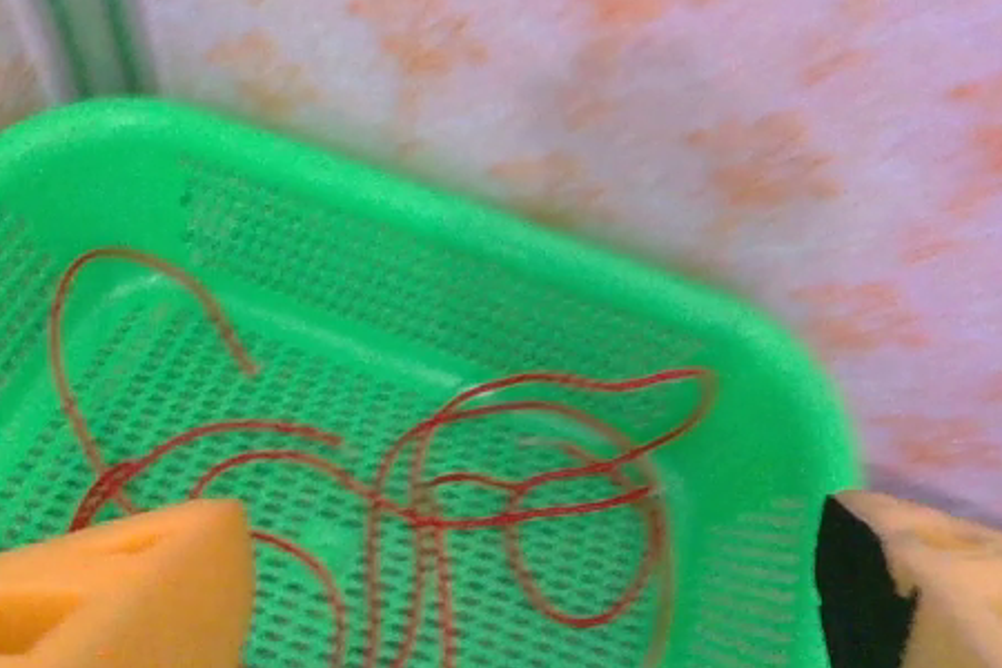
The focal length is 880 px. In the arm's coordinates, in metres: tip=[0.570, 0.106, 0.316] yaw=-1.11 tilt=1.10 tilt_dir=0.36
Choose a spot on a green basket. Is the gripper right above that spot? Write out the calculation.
Green basket: pixel (377, 292)
Spot straight below the gripper: below the picture
Error right in the picture: about -0.019 m
Error up in the picture: about 0.188 m
Picture right, in the arm's axes = (cos(yaw), sin(yaw)) = (cos(-1.11), sin(-1.11)) = (0.445, -0.896)
Picture up, in the arm's axes = (-sin(yaw), cos(yaw)) = (0.896, 0.445)
Move = error right * picture right + error up * picture up = -0.019 * (0.445, -0.896) + 0.188 * (0.896, 0.445) = (0.160, 0.101) m
Target = tip + move = (0.570, 0.106) + (0.160, 0.101) = (0.730, 0.207) m
Distance to move = sqrt(0.160^2 + 0.101^2) = 0.189 m
Lined up (within 0.02 m)? 0.189 >= 0.02, so no
